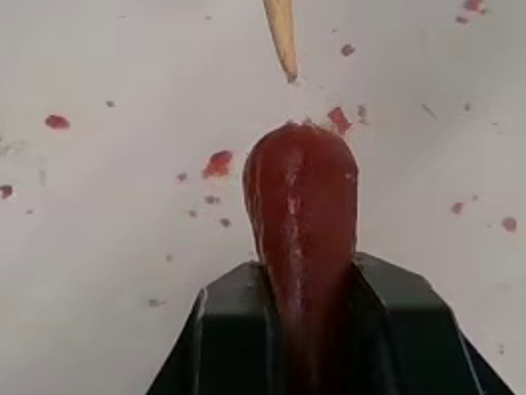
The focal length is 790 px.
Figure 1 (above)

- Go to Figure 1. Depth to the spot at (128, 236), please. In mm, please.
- 185 millimeters
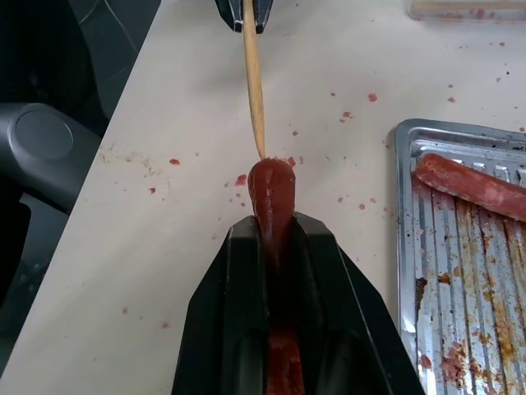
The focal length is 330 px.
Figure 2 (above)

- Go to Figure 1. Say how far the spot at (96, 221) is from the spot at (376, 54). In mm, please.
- 85 millimeters
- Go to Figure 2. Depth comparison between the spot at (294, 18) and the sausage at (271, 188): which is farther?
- The spot at (294, 18)
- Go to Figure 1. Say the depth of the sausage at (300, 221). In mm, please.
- 86 millimeters
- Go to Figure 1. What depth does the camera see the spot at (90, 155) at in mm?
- 196 millimeters
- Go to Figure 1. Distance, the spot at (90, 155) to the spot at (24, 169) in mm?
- 16 millimeters
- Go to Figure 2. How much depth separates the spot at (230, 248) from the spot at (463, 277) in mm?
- 96 millimeters
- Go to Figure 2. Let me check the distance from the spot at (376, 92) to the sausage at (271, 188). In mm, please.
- 175 millimeters
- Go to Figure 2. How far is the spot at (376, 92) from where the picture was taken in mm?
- 225 millimeters
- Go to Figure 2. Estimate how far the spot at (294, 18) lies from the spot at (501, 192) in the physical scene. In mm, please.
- 193 millimeters
